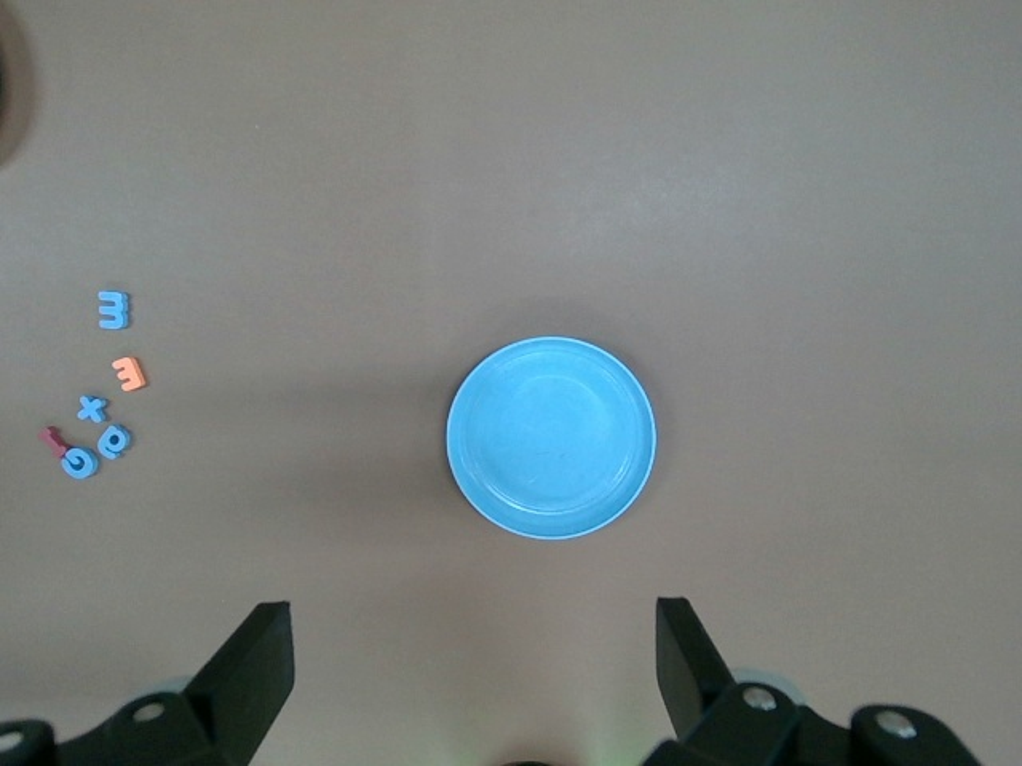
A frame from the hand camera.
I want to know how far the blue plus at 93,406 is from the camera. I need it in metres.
It's 0.618 m away.
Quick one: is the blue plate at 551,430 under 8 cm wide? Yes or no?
no
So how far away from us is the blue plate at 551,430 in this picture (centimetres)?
About 60.1 cm from the camera.
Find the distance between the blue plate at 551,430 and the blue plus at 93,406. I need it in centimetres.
Straight line: 46.2 cm.
